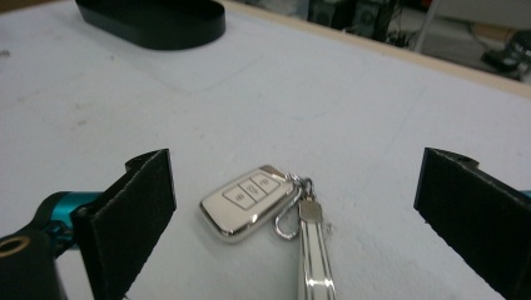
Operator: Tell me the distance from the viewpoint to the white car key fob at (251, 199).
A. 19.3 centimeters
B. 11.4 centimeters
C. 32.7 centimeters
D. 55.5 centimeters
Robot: A.
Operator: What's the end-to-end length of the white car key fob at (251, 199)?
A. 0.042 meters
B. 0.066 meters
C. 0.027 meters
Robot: B.
